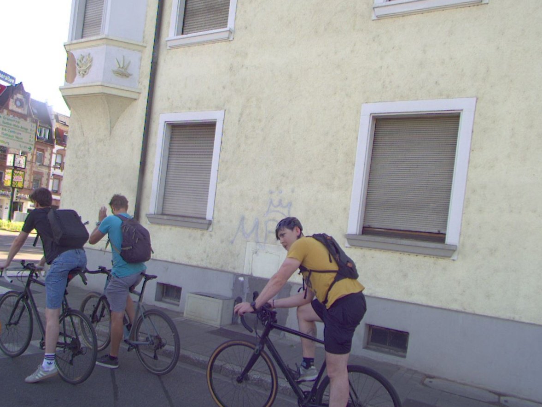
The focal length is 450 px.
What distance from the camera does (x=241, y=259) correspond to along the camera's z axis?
7731 millimetres

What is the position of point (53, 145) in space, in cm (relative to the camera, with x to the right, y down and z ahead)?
(-3165, -808, 6477)

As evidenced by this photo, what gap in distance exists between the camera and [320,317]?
3.88 m

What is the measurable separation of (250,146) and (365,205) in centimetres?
223

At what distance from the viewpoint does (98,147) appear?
9694 mm

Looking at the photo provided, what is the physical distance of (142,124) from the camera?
30.1 feet

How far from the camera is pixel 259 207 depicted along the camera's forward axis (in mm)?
7690

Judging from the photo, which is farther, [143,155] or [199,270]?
[143,155]

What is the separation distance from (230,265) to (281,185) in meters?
1.60

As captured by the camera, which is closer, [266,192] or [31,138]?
[266,192]

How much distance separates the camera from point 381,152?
704 cm

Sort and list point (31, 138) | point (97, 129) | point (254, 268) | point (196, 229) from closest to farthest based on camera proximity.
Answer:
point (254, 268) → point (196, 229) → point (97, 129) → point (31, 138)

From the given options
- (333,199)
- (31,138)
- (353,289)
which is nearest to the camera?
(353,289)

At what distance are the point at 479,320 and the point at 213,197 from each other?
457 centimetres

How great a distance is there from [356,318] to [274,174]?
4.38 m

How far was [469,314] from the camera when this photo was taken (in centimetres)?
606

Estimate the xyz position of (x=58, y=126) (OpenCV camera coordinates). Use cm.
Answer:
(-3219, -1123, 6796)

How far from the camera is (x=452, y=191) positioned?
21.0ft

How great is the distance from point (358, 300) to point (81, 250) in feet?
8.81

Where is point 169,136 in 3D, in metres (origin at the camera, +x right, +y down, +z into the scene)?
(-2.00, -1.26, 8.92)

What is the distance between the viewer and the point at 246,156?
7.92 meters

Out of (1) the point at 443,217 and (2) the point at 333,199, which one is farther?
(2) the point at 333,199

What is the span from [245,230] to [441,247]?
123 inches
